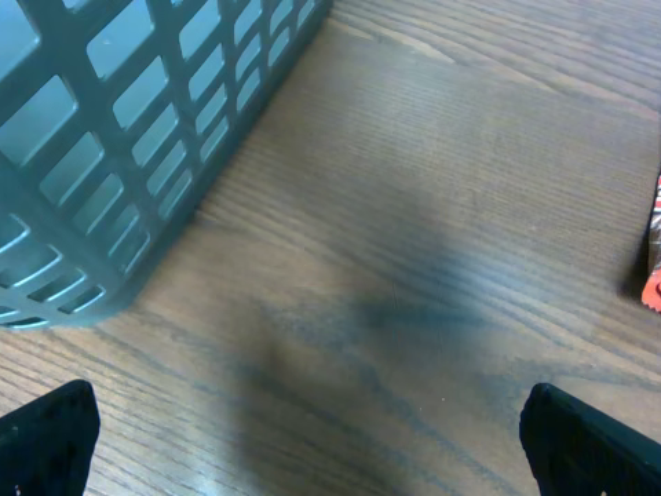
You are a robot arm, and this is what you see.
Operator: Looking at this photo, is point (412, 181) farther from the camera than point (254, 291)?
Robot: yes
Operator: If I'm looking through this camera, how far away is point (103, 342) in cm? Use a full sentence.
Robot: From the viewpoint of this photo, point (103, 342) is 22.1cm away.
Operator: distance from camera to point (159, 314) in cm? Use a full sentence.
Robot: From the look of it, point (159, 314) is 22.9cm from the camera.
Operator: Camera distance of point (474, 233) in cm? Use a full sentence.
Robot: The distance from the camera to point (474, 233) is 26.1cm.
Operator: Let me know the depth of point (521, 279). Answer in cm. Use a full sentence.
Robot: From the lens, point (521, 279) is about 25.1cm away.
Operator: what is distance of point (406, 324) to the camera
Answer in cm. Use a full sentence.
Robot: Along the camera's viewing axis, point (406, 324) is 23.6cm out.
